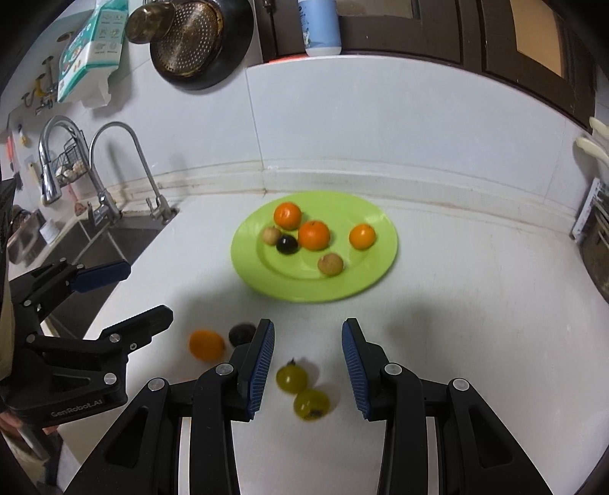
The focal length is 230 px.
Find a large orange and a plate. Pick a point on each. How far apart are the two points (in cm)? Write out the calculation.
Large orange: at (314, 234), depth ≈ 28.1 cm
Plate: at (292, 277), depth ≈ 26.9 cm
Difference across the image ≈ 5.6 cm
Depth difference = 28.1 - 26.9 = 1.2 cm
Straight-line distance = sqrt(difference across the image^2 + depth difference^2) = sqrt(5.6^2 + 1.2^2) = 5.7 cm
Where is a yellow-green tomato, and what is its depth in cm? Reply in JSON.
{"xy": [311, 404], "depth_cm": 15.2}
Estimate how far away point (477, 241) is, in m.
0.29
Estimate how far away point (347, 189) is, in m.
0.39
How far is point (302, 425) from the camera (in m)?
0.16
